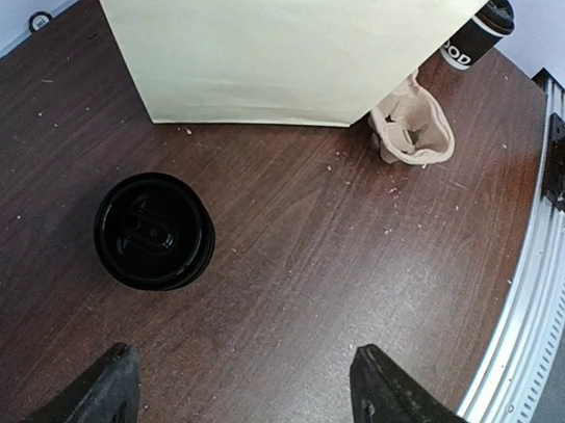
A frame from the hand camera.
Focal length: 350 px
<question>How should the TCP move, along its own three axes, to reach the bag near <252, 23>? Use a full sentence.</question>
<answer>The move that takes the tool tip to the bag near <252, 23>, in its own frame, is 3 millimeters right, 94 millimeters up and 149 millimeters forward.</answer>
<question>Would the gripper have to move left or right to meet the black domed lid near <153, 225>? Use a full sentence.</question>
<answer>Measured against the claw, the black domed lid near <153, 225> lies left.</answer>
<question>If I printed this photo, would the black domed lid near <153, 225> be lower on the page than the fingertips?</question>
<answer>No.</answer>
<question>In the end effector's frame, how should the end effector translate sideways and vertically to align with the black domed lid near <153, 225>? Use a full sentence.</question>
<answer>The sideways and vertical offset from the gripper's axis to the black domed lid near <153, 225> is 73 millimeters left and 54 millimeters down.</answer>
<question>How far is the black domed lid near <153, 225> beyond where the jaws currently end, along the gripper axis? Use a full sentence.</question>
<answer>The fingertips would draw level with the black domed lid near <153, 225> after a forward move of 169 millimeters.</answer>
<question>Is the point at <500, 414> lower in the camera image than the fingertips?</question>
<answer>Yes.</answer>
